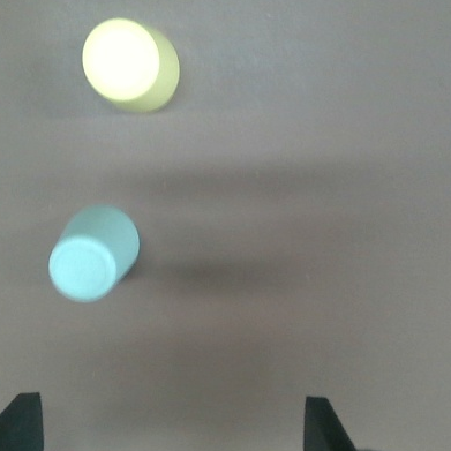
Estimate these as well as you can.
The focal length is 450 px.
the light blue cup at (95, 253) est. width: 6 centimeters
